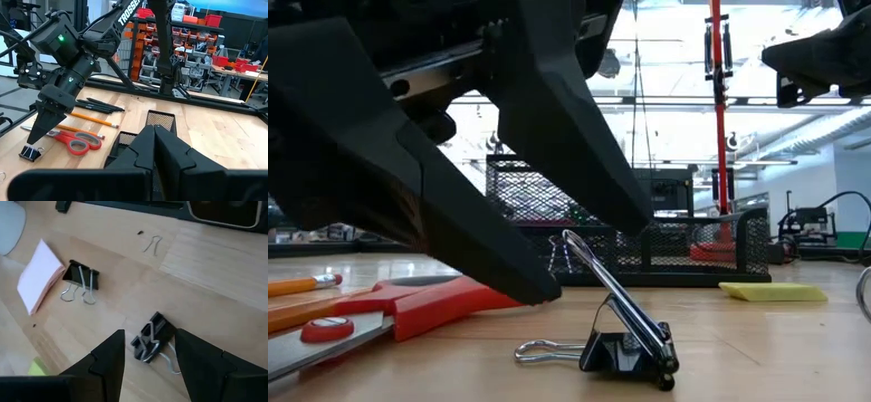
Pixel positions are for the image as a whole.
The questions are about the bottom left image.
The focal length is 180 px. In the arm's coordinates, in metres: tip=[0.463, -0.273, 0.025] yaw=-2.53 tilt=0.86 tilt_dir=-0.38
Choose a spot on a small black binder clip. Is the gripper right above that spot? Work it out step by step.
Small black binder clip: pixel (148, 341)
Going straight down, the gripper lands at: (157, 337)
Offset right in the picture ≈ -0.008 m
Offset up in the picture ≈ -0.002 m
Picture right, in the arm's axes = (cos(yaw), sin(yaw)) = (cos(-2.53), sin(-2.53)) = (-0.819, -0.574)
Picture up, in the arm's axes = (-sin(yaw), cos(yaw)) = (0.574, -0.819)
Move = offset right * picture right + offset up * picture up = -0.008 * (-0.819, -0.574) + (-0.002) * (0.574, -0.819) = (0.005, 0.006) m
Goal = tip + move = (0.463, -0.273) + (0.005, 0.006) = (0.468, -0.267) m
Length of the move = sqrt(0.005^2 + 0.006^2) = 0.008 m
Lined up (within 0.02 m)? 0.008 < 0.02, so yes
